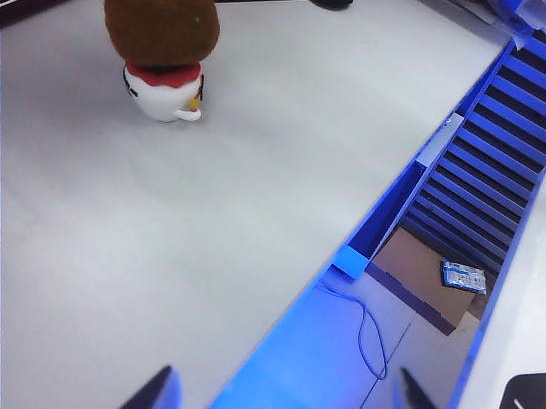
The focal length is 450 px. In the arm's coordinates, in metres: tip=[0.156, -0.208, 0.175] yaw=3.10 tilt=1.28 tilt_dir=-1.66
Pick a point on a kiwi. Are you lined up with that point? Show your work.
Kiwi: at (162, 16)
Spot straight below the gripper: below the image
Error right in the image ≈ -0.089 m
Error up in the image ≈ 0.231 m
Image right, in the arm's axes = (cos(yaw), sin(yaw)) = (cos(3.10), sin(3.10)) = (-0.999, 0.042)
Image up, in the arm's axes = (-sin(yaw), cos(yaw)) = (-0.042, -0.999)
Move = error right * image right + error up * image up = -0.089 * (-0.999, 0.042) + 0.231 * (-0.042, -0.999) = (0.079, -0.235) m
Target = tip + move = (0.156, -0.208) + (0.079, -0.235) = (0.235, -0.443) m
Length of the move = sqrt(0.079^2 + (-0.235)^2) = 0.248 m
Lined up (within 0.02 m)? 0.248 >= 0.02, so no
